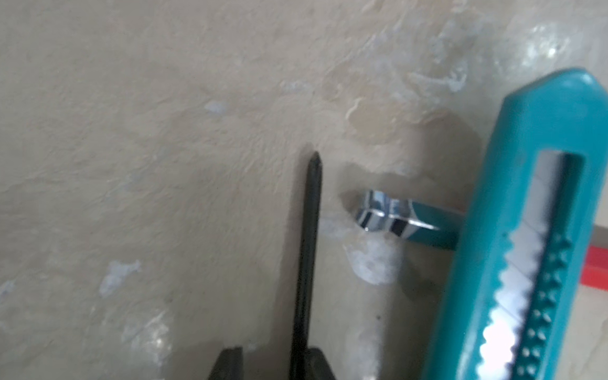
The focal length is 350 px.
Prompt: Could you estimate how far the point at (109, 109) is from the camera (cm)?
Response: The depth is 9.1cm.

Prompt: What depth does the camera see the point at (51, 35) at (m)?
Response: It's about 0.087m away.

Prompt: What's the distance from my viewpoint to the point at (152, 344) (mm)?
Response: About 98mm.

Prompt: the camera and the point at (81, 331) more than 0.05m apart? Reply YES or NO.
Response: YES.

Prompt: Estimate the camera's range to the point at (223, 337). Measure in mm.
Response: Its depth is about 100mm.

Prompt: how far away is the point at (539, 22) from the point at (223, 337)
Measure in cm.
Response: Best guess: 12.0cm.

